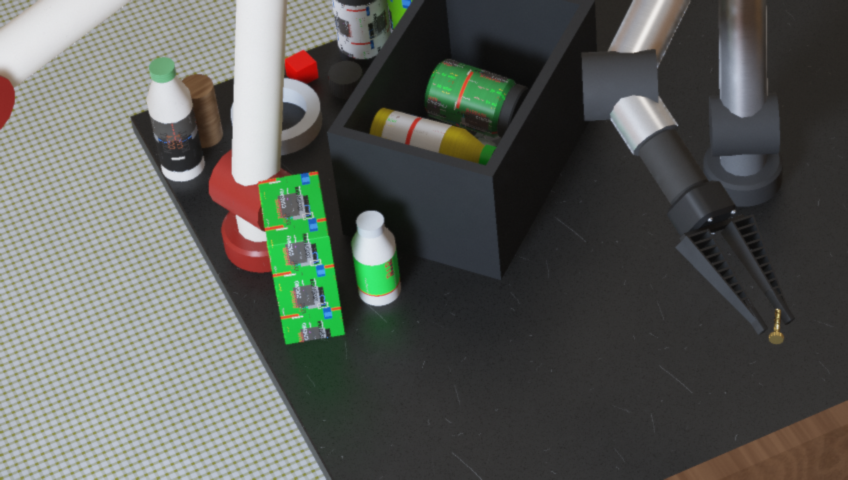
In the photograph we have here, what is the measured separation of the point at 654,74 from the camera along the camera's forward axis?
2.523m

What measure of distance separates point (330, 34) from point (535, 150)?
1337mm

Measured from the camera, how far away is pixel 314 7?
4172 millimetres

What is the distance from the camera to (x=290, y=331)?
9.161ft

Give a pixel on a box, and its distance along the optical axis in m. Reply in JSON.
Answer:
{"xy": [301, 257], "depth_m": 2.707}

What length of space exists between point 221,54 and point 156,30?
0.429 ft

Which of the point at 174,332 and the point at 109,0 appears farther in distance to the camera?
the point at 174,332

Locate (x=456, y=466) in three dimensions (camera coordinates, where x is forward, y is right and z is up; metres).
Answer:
(2.675, 0.035, -0.241)

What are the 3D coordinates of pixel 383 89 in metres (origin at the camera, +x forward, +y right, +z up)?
(2.874, -0.046, 0.172)

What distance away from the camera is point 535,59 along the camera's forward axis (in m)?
2.993

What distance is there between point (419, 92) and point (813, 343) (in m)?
0.570

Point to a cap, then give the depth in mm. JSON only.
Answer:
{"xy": [344, 78], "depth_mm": 3052}

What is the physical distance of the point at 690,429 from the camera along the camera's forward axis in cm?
268.3

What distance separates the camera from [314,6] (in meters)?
4.173

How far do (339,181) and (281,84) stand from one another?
0.514 ft

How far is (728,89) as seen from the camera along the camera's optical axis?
2.812 m

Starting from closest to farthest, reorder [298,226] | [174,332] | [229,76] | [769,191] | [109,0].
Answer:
[109,0], [298,226], [769,191], [174,332], [229,76]

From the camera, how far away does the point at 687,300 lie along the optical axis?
280.5 centimetres

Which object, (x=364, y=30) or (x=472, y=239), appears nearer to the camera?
(x=472, y=239)
